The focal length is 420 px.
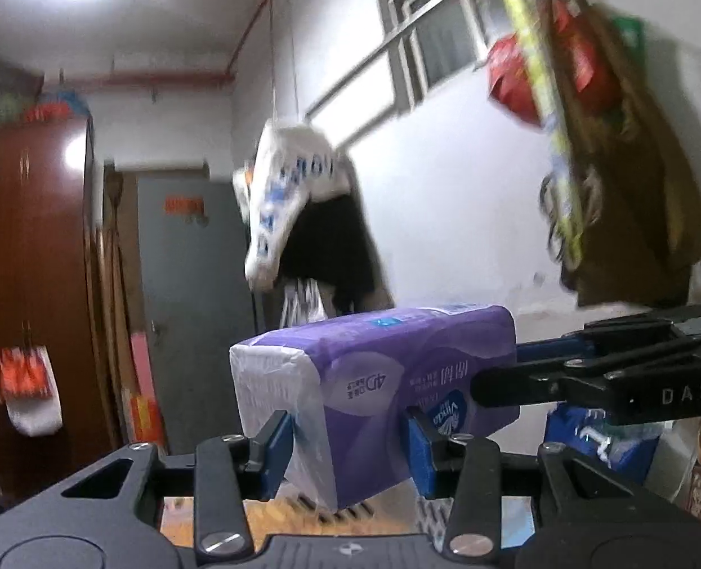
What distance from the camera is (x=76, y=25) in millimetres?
1986

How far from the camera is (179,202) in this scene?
2.527 m

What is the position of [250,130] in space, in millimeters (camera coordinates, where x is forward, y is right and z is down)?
(2554, -641, -1004)

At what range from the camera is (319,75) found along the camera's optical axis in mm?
1755

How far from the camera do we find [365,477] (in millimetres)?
148

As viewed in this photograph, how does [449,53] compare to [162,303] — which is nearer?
[449,53]

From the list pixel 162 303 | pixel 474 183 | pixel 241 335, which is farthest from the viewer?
pixel 241 335

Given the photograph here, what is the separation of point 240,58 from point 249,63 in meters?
0.194

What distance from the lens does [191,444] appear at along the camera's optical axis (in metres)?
2.376

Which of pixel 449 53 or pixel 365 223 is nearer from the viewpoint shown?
pixel 449 53

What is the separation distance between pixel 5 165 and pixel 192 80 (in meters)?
1.477

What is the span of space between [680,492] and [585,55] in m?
0.850

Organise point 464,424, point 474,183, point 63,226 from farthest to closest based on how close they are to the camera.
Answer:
point 63,226
point 474,183
point 464,424

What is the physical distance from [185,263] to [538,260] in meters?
2.173

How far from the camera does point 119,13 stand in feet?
6.631

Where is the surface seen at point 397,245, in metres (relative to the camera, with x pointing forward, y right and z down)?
(1.386, 0.154, -0.129)

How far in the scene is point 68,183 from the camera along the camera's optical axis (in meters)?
1.919

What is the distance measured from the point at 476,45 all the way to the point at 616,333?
1.200 m

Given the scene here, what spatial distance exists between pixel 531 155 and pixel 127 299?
2.385 m

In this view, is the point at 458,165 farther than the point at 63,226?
No

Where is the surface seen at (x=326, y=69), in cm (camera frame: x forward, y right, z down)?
(170.3, -10.2, -96.1)

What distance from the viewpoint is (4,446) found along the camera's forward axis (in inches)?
61.92

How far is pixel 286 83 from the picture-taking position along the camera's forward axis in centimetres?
205.1
